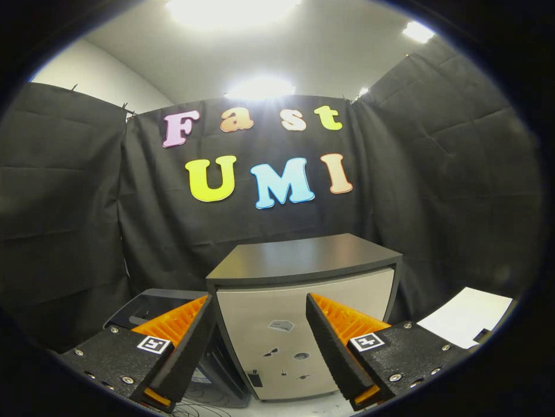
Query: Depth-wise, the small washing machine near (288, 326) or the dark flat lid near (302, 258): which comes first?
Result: the small washing machine
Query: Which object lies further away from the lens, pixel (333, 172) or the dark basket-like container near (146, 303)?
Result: pixel (333, 172)
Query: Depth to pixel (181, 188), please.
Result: 105.8 cm
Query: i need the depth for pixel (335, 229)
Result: 112.2 cm
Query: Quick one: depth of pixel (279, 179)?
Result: 114.0 cm
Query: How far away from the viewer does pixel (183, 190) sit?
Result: 106.0 cm
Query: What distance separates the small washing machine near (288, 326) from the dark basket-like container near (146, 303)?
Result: 58.9 cm
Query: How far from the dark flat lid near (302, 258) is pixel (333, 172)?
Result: 90.0 cm
